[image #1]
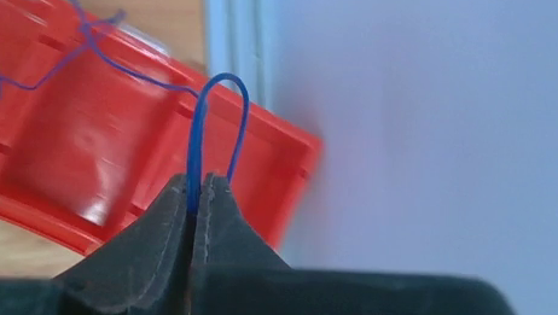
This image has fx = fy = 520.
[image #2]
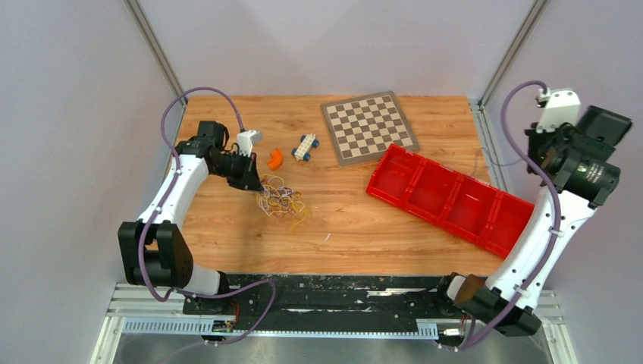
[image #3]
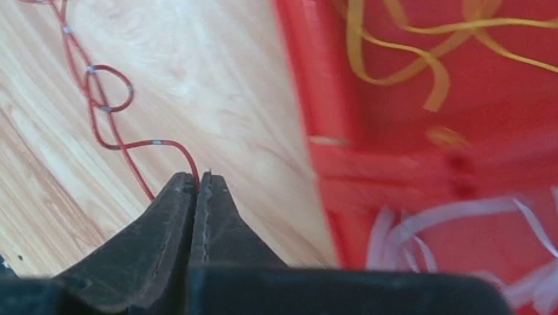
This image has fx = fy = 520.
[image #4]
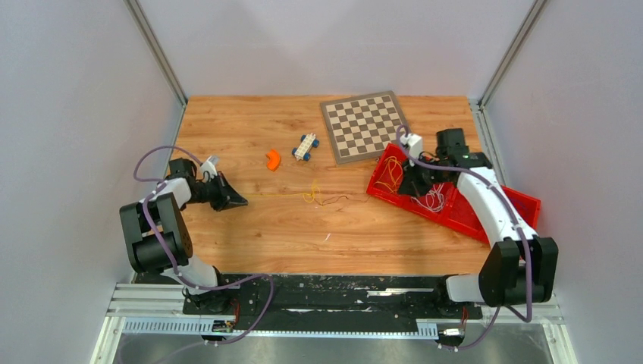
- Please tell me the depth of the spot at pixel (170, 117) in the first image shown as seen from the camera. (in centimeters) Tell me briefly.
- I'd estimate 42 cm.
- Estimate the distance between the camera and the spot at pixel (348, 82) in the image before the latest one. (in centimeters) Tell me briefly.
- 23 cm, roughly.
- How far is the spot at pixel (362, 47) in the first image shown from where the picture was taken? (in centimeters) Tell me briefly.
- Maybe 41 cm.
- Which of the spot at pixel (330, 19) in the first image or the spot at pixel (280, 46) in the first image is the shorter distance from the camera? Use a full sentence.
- The spot at pixel (330, 19) in the first image is in front.
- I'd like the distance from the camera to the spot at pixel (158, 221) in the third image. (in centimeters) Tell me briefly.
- Estimated at 10 cm.
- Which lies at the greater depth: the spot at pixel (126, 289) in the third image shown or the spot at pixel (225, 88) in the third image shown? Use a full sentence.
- My answer is the spot at pixel (225, 88) in the third image shown.
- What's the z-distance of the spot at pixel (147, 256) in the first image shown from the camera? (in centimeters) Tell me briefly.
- Estimated at 9 cm.
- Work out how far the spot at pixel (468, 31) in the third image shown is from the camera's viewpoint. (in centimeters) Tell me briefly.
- Its depth is about 25 cm.
